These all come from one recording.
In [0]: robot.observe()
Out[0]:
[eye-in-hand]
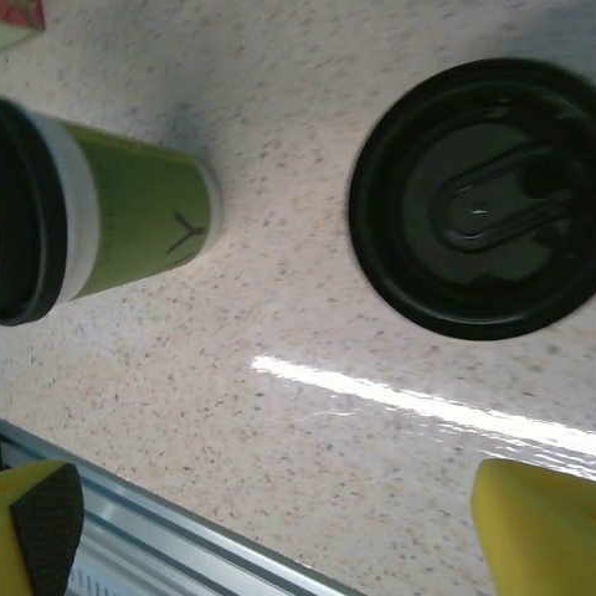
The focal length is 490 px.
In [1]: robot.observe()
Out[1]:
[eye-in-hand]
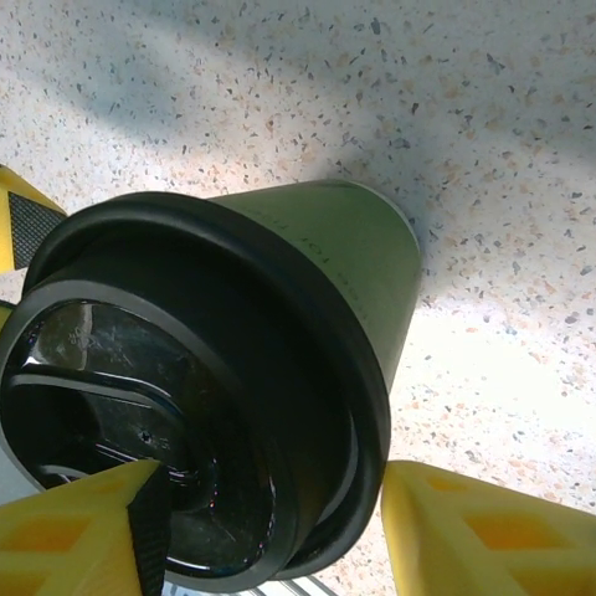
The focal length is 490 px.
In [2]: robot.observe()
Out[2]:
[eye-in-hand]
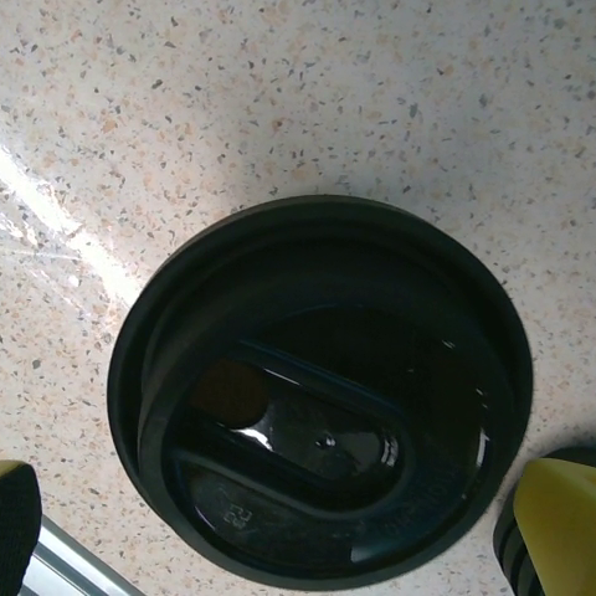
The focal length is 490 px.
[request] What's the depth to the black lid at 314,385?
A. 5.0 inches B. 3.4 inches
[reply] B. 3.4 inches
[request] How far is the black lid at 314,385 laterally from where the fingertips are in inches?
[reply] 0.3 inches right.
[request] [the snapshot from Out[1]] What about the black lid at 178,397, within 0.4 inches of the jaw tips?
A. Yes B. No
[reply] B. No
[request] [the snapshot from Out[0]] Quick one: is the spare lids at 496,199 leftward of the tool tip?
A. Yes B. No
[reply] B. No
